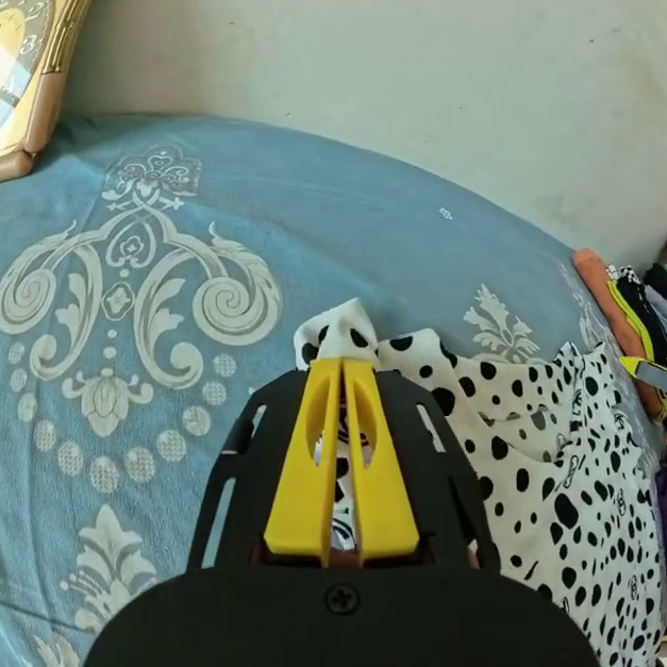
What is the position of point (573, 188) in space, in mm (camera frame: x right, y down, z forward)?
(666, -436, 631)

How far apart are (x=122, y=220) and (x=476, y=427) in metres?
0.424

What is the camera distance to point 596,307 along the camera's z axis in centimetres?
64.2

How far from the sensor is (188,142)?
1.226 ft

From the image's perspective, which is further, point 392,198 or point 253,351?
point 392,198

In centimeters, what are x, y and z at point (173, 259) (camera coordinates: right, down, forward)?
(-15.2, -7.4, 26.2)

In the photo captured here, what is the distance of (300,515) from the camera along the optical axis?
0.204 feet

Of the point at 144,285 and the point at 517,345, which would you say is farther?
the point at 517,345

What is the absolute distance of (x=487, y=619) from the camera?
0.034 metres

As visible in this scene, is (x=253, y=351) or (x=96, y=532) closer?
(x=96, y=532)

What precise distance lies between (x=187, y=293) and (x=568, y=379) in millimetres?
537

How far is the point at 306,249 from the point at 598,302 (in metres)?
0.845

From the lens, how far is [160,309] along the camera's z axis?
231 millimetres

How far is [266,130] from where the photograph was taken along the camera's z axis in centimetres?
45.3

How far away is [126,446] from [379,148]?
62.1 cm

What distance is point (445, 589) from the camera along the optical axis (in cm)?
4.1

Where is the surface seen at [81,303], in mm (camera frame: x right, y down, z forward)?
(-219, -33, 208)

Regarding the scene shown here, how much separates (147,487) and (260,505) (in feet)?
0.513

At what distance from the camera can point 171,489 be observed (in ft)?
0.544

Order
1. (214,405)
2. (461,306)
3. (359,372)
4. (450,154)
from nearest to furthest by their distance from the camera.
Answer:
(359,372), (214,405), (461,306), (450,154)

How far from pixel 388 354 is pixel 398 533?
0.212m

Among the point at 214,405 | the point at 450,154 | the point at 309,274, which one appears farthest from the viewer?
the point at 450,154

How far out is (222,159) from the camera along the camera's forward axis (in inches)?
14.55
